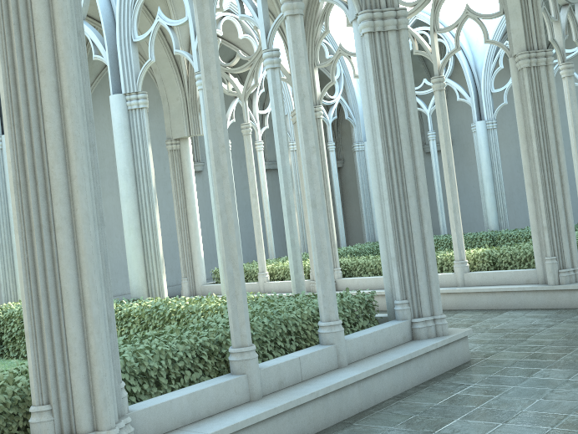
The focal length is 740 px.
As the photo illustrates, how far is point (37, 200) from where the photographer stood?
4.79m

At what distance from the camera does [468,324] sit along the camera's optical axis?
444 inches

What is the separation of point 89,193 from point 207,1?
229cm

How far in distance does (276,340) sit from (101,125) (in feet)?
49.6

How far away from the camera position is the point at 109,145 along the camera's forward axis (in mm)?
21039

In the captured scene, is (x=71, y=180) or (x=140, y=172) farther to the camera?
(x=140, y=172)

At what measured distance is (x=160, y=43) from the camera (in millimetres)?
16693

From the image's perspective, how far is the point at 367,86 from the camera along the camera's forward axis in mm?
8603

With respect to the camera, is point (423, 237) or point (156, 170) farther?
point (156, 170)

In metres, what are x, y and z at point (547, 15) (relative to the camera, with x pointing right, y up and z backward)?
(4.49, 3.51, -13.15)

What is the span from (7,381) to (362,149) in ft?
62.3

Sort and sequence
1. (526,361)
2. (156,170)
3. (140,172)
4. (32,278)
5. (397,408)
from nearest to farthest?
(32,278) < (397,408) < (526,361) < (140,172) < (156,170)

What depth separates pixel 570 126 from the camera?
1353 cm

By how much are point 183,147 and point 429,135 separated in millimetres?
8700

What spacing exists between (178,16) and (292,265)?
8.89 m

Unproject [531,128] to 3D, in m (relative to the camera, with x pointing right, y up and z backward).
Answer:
(3.83, 1.41, -11.97)

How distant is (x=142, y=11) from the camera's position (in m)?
16.3

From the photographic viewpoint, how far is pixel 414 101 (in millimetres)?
8425

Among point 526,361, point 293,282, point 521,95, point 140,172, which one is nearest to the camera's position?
point 526,361

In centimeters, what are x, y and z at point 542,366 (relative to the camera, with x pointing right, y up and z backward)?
(265, -156, -798)

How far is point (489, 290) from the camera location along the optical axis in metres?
12.5

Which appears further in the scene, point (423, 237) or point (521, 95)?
point (521, 95)

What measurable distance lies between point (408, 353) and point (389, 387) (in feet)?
1.50
